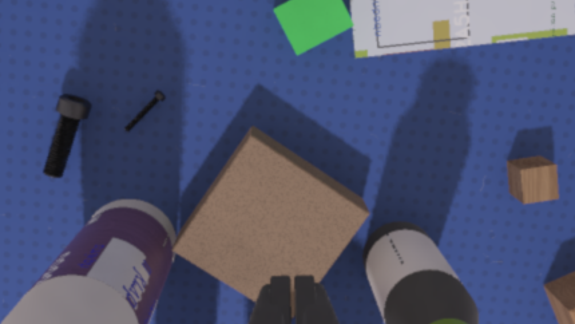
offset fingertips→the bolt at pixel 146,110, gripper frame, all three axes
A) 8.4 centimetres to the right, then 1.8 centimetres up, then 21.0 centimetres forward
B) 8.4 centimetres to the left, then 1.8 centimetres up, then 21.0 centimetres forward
B) 8.4 centimetres to the left, then 1.8 centimetres up, then 21.0 centimetres forward
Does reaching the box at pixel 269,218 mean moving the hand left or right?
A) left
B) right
A) left
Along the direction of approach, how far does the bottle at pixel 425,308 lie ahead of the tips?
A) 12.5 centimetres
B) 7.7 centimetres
A) 12.5 centimetres
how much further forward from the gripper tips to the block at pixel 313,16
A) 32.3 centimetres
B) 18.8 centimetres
B) 18.8 centimetres
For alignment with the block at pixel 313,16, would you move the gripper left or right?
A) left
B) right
B) right
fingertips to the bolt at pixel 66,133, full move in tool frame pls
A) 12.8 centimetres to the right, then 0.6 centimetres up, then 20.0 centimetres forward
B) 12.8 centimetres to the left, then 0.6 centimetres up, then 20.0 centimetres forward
B) 12.8 centimetres to the left, then 0.6 centimetres up, then 20.0 centimetres forward
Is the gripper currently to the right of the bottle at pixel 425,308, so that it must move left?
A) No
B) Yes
A) No
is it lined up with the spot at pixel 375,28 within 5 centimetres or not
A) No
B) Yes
A) No
